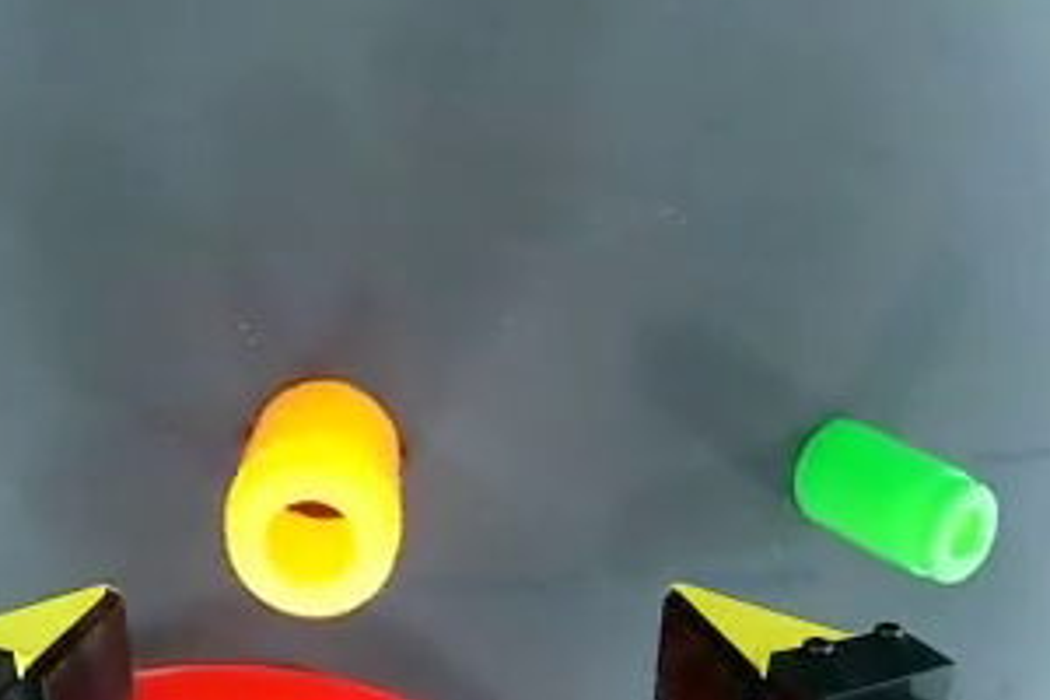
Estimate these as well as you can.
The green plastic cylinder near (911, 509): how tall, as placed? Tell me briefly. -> The green plastic cylinder near (911, 509) stands 5.3 cm high.
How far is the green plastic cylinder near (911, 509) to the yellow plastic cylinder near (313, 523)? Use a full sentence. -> distance from the green plastic cylinder near (911, 509) to the yellow plastic cylinder near (313, 523) is roughly 12.2 cm
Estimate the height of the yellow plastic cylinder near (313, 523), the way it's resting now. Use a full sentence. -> In this pose, the height of the yellow plastic cylinder near (313, 523) is 5.3 cm.
